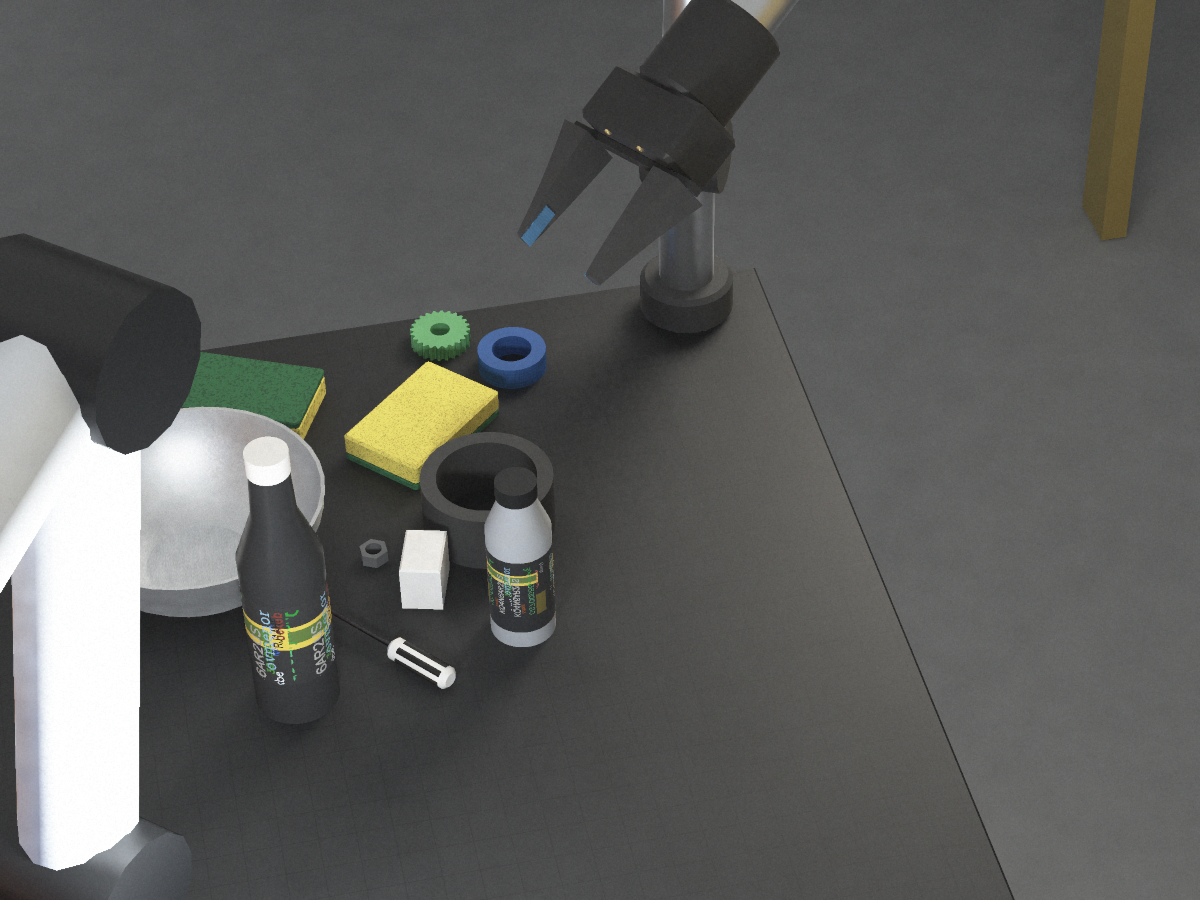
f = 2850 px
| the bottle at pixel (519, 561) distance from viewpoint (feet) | 7 |
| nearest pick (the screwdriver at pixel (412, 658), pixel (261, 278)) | screwdriver at pixel (412, 658) |
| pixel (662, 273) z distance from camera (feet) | 8 |
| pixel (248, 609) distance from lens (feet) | 6 |
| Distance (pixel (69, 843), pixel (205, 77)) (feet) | 9 |
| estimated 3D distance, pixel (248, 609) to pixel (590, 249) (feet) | 7 |
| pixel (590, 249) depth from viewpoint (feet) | 13 |
